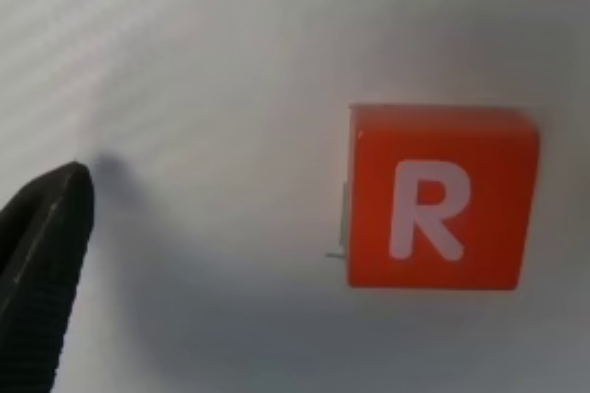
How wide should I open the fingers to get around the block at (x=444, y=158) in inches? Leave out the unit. 1.2
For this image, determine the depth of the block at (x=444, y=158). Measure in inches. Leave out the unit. 4.4
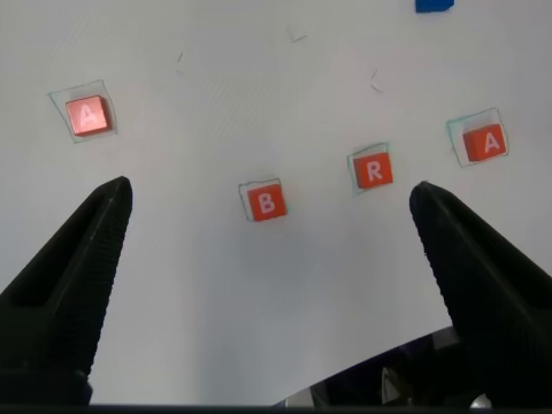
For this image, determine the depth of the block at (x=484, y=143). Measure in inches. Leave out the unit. 14.1
